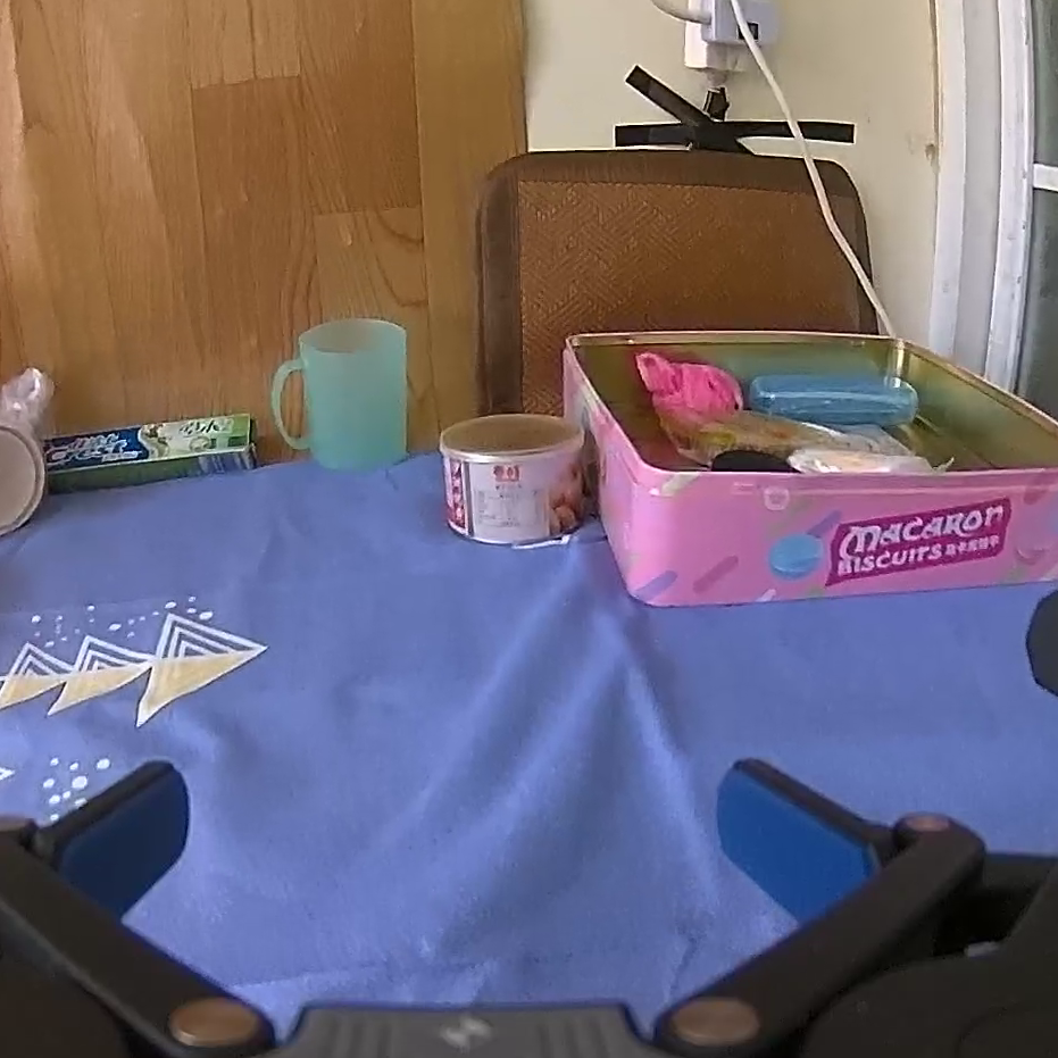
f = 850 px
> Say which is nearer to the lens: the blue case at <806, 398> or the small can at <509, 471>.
small can
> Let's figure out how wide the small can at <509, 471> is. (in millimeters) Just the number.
77
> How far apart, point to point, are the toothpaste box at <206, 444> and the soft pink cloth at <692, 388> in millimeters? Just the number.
360
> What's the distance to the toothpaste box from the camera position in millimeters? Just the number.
612
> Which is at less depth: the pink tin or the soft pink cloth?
pink tin
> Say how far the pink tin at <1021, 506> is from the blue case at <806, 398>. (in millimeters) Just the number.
249
